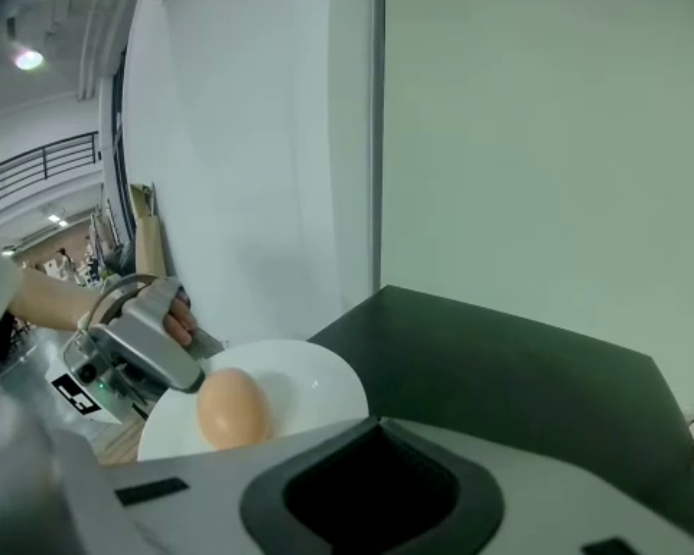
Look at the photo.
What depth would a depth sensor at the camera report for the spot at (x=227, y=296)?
924 millimetres
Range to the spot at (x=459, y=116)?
418 millimetres
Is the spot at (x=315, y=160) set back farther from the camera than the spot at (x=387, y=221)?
nope
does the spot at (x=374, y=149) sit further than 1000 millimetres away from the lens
nope
